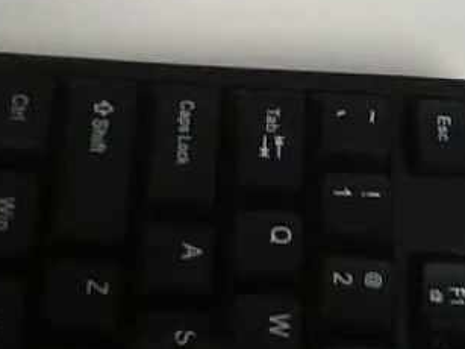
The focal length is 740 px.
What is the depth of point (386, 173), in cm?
16.4
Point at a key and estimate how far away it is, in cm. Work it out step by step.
Pixel: (93, 204)
Edge pixels: (63, 160), (130, 165)
Apparent size = sqrt((130 - 63)^2 + (165 - 160)^2) = 67 px
Actual size: about 1.4 cm
Distance = focal length * actual size / apparent size = 740 * 1.4 / 67 = 15.5 cm
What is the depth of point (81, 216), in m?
0.158
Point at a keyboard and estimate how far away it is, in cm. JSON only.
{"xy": [326, 222], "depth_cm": 15.8}
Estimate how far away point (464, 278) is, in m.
0.156
